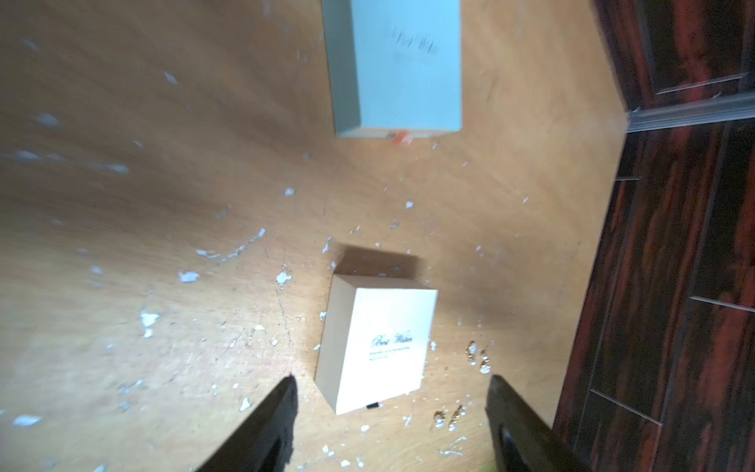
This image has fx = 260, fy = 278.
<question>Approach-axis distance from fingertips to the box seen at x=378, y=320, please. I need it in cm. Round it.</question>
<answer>8 centimetres</answer>
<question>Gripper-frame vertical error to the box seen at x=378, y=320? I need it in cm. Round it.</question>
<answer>5 centimetres down</answer>
